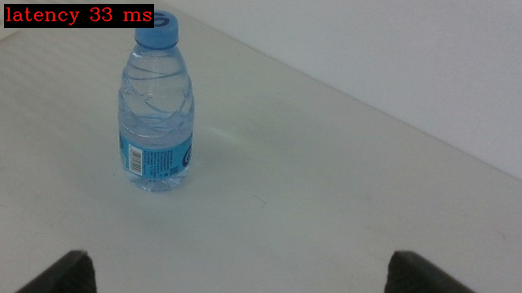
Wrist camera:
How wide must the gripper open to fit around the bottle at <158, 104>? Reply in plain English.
It measures about 6.2 centimeters.
